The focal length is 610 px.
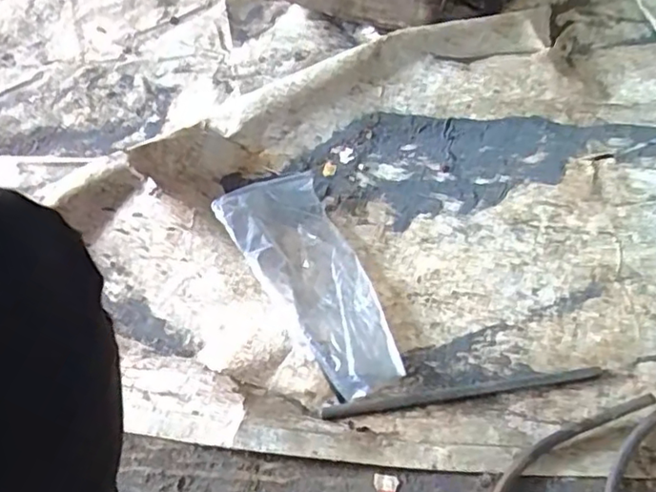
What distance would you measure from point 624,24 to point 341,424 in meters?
0.752

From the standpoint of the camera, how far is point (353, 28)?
95.7 cm

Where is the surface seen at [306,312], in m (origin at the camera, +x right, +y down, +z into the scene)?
(-0.024, 0.074, 0.690)

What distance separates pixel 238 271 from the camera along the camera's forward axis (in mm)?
707

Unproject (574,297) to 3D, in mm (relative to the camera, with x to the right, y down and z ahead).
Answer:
(283, 59, 722)

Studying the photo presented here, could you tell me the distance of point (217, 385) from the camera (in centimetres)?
64.5

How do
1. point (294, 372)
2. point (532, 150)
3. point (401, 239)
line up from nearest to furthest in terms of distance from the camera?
point (294, 372) < point (401, 239) < point (532, 150)

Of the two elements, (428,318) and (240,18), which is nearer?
(428,318)

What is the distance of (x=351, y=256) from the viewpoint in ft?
2.443

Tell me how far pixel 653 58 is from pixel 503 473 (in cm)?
65.4

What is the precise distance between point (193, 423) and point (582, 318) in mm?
442

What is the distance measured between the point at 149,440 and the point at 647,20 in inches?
36.61

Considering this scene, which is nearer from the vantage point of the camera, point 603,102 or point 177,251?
point 177,251

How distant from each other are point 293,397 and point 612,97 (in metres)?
0.617

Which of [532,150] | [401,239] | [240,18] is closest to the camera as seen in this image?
[401,239]

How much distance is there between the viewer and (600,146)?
33.94 inches

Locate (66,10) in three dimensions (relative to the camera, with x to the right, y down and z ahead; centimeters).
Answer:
(-43.4, -38.9, 99.9)

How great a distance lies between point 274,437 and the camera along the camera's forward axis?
612mm

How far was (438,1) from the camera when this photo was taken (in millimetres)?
887

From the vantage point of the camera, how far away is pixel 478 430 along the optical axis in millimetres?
633

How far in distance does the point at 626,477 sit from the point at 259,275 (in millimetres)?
423

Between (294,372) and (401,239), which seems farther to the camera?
(401,239)

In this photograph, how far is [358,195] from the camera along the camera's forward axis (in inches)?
32.03
